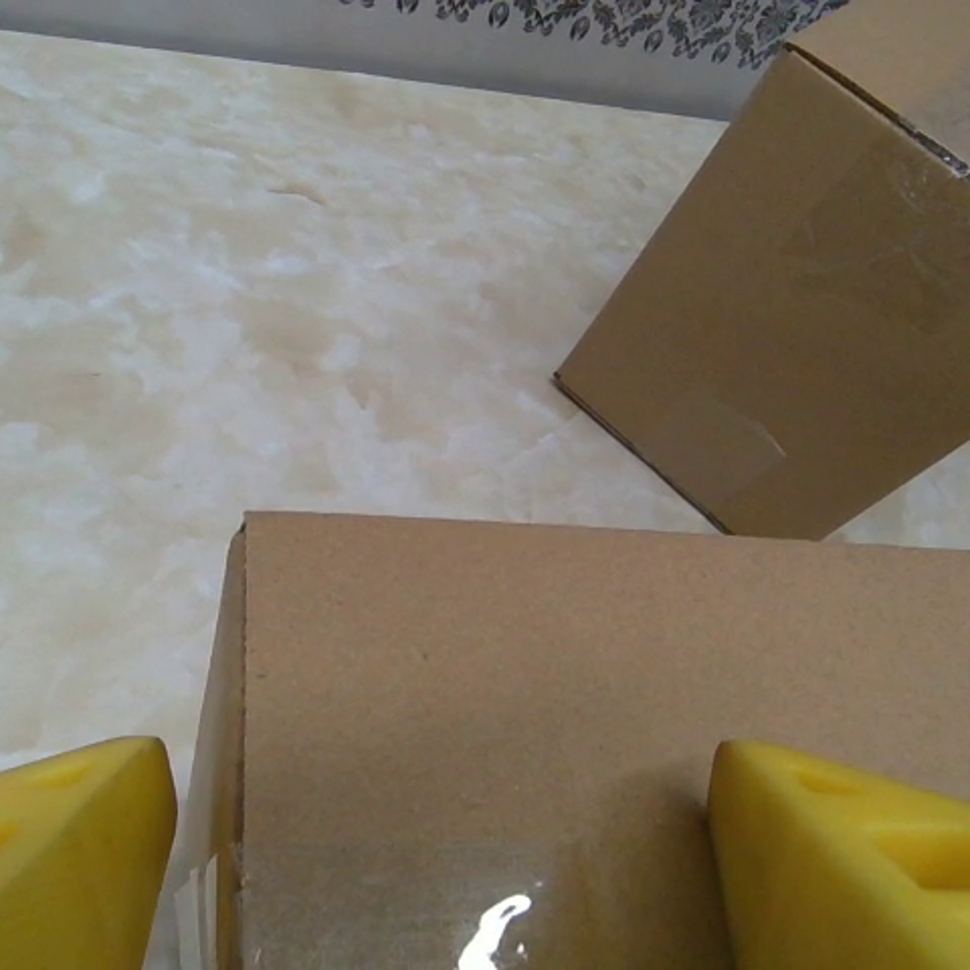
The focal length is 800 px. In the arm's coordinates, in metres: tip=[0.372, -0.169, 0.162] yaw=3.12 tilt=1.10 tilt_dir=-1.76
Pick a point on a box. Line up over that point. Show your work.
Box: pixel (863, 283)
Where the gripper would land: (438, 782)
Error right in the picture ≈ 0.157 m
Error up in the picture ≈ 0.180 m
Picture right, in the arm's axes = (cos(yaw), sin(yaw)) = (cos(3.12), sin(3.12)) = (-1.000, 0.022)
Picture up, in the arm's axes = (-sin(yaw), cos(yaw)) = (-0.022, -1.000)
Move = error right × picture right + error up × picture up = 0.157 × (-1.000, 0.022) + 0.180 × (-0.022, -1.000) = (-0.161, -0.177) m
Goal = tip + move = (0.372, -0.169) + (-0.161, -0.177) = (0.211, -0.346) m
Distance to move = √((-0.161)² + (-0.177)²) = 0.239 m
Already lined up (within 0.02 m)? 0.239 ≥ 0.02, so no
